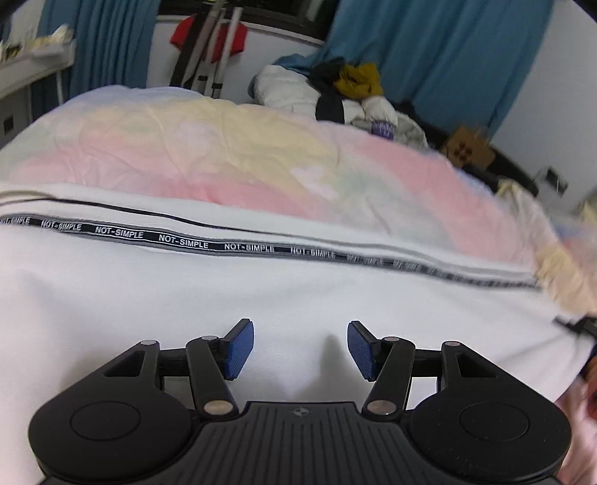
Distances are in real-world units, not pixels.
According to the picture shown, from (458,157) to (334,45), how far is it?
3.158ft

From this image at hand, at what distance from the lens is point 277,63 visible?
3.849 ft

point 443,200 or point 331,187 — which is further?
point 443,200

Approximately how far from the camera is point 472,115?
1.506 metres

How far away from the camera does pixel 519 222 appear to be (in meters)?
0.643

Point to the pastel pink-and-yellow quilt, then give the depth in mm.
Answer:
(209,149), 360 mm

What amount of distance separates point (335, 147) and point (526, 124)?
182.5 cm

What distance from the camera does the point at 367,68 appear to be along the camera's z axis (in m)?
1.117

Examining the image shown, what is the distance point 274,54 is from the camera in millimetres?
1249

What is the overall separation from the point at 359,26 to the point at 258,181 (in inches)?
54.31

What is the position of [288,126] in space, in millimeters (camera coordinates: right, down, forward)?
(-37, -248, 483)

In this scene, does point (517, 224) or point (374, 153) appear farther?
point (517, 224)

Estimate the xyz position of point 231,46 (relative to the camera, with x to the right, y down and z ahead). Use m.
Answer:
(-0.363, -1.004, 1.004)

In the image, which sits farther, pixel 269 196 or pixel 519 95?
pixel 519 95

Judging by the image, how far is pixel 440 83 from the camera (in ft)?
4.420

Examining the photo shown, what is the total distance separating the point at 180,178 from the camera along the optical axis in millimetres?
301

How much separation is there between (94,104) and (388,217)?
0.569 m

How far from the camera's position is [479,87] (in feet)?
4.397
